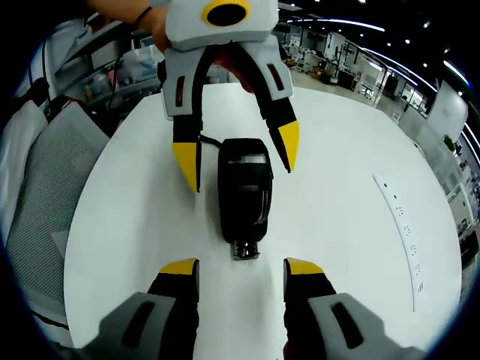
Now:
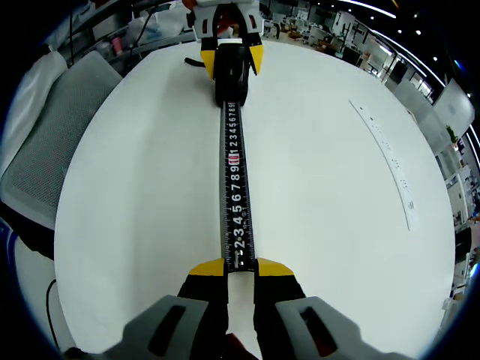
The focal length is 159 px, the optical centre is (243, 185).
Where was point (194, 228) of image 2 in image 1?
out of view
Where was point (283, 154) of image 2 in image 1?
hidden
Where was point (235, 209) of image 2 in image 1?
out of view
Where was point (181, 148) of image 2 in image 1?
hidden
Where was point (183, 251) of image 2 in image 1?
out of view
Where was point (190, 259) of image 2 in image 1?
out of view
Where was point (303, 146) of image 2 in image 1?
hidden
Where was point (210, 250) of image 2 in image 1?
out of view
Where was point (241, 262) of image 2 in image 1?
out of view
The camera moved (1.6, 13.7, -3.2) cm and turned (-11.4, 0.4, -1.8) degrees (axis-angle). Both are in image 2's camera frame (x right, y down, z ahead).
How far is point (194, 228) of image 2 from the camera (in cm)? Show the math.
Same point in image 1: out of view, so can't triangulate
Depth ≈ 13.8 cm
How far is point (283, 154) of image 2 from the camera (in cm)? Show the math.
Same point in image 1: hidden, so can't triangulate
Depth ≈ 18.0 cm
